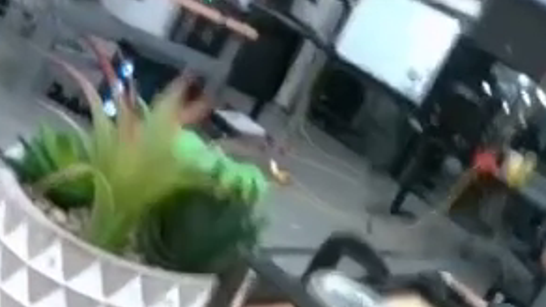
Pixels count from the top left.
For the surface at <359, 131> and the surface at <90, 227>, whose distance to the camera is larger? surface at <359, 131>
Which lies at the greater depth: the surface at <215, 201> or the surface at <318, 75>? surface at <318, 75>
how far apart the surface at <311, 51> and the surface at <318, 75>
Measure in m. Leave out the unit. 0.32
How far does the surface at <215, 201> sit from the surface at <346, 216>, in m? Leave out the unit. 3.61
